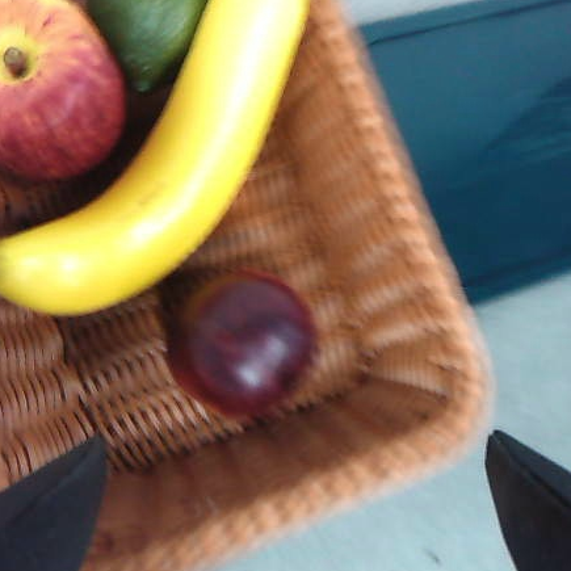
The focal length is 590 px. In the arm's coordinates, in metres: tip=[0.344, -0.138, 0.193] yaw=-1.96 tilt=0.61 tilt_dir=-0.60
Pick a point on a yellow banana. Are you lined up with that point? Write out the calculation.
Yellow banana: pixel (146, 204)
Spot straight below the gripper: (256, 450)
Error right in the image ≈ -0.047 m
Error up in the image ≈ 0.097 m
Image right, in the arm's axes = (cos(yaw), sin(yaw)) = (cos(-1.96), sin(-1.96)) = (-0.379, -0.925)
Image up, in the arm's axes = (-sin(yaw), cos(yaw)) = (0.925, -0.379)
Move = error right × image right + error up × image up = -0.047 × (-0.379, -0.925) + 0.097 × (0.925, -0.379) = (0.108, 0.007) m
Goal = tip + move = (0.344, -0.138) + (0.108, 0.007) = (0.452, -0.131) m
Length of the move = √(0.108² + 0.007²) = 0.108 m
Lined up (within 0.02 m)? 0.108 ≥ 0.02, so no
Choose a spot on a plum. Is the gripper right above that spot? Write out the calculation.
Plum: pixel (246, 341)
Spot straight below the gripper: (256, 450)
Error right in the image ≈ -0.007 m
Error up in the image ≈ 0.039 m
Image right, in the arm's axes = (cos(yaw), sin(yaw)) = (cos(-1.96), sin(-1.96)) = (-0.379, -0.925)
Image up, in the arm's axes = (-sin(yaw), cos(yaw)) = (0.925, -0.379)
Move = error right × image right + error up × image up = -0.007 × (-0.379, -0.925) + 0.039 × (0.925, -0.379) = (0.039, -0.008) m
Goal = tip + move = (0.344, -0.138) + (0.039, -0.008) = (0.383, -0.146) m
Length of the move = √(0.039² + (-0.008)²) = 0.040 m
Lined up (within 0.02 m)? 0.040 ≥ 0.02, so no
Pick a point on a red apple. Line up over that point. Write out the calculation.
Red apple: pixel (28, 84)
Spot straight below the gripper: (256, 450)
Error right in the image ≈ -0.088 m
Error up in the image ≈ 0.131 m
Image right, in the arm's axes = (cos(yaw), sin(yaw)) = (cos(-1.96), sin(-1.96)) = (-0.379, -0.925)
Image up, in the arm's axes = (-sin(yaw), cos(yaw)) = (0.925, -0.379)
Move = error right × image right + error up × image up = -0.088 × (-0.379, -0.925) + 0.131 × (0.925, -0.379) = (0.155, 0.032) m
Goal = tip + move = (0.344, -0.138) + (0.155, 0.032) = (0.499, -0.106) m
Length of the move = √(0.155² + 0.032²) = 0.158 m
Lined up before the move (within 0.02 m)? 0.158 ≥ 0.02, so no
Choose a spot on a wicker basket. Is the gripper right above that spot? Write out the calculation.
Wicker basket: pixel (394, 322)
Spot straight below the gripper: (256, 450)
Error right in the image ≈ 0.061 m
Error up in the image ≈ 0.056 m
Image right, in the arm's axes = (cos(yaw), sin(yaw)) = (cos(-1.96), sin(-1.96)) = (-0.379, -0.925)
Image up, in the arm's axes = (-sin(yaw), cos(yaw)) = (0.925, -0.379)
Move = error right × image right + error up × image up = 0.061 × (-0.379, -0.925) + 0.056 × (0.925, -0.379) = (0.029, -0.078) m
Goal = tip + move = (0.344, -0.138) + (0.029, -0.078) = (0.373, -0.216) m
Length of the move = √(0.029² + (-0.078)²) = 0.083 m
Lined up (within 0.02 m)? 0.083 ≥ 0.02, so no
